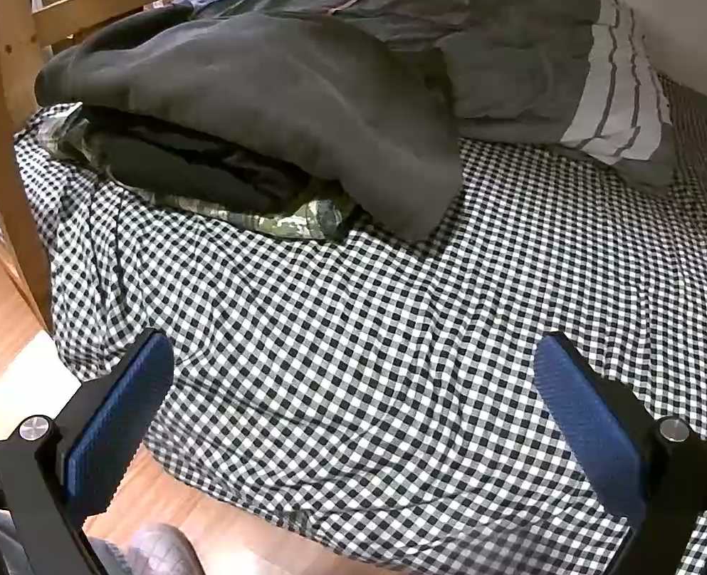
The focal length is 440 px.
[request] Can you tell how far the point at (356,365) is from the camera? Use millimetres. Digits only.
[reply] 542
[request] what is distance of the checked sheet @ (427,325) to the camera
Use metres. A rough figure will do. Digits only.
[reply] 0.57
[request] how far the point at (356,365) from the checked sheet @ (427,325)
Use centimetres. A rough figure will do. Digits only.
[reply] 11
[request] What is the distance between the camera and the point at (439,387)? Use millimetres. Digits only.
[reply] 519
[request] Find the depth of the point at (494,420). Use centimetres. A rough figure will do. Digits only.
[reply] 49
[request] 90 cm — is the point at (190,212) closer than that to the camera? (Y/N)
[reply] Y
